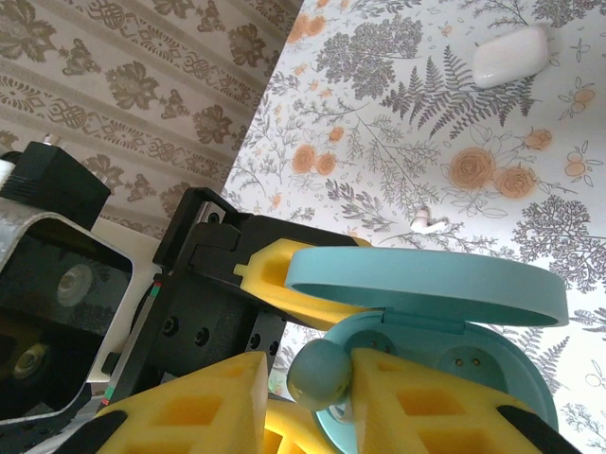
Operator: If a grayscale depth render shows close things white and distant things black, which would be whiter, the teal earbud seen at <320, 371> or the white earbud seen at <428, 223>?
[A] the white earbud
[B] the teal earbud
Robot: B
Operator: If a tool sweeps the teal earbud seen at <320, 371> leftward in the camera image, does the teal earbud seen at <320, 371> get closer to the white earbud seen at <428, 223>?
[A] yes
[B] no
Robot: B
Operator: Would light from a torch held at the teal earbud seen at <320, 371> have to travel right or left across the picture to reach the white earbud seen at <428, 223>?
[A] left
[B] right
Robot: B
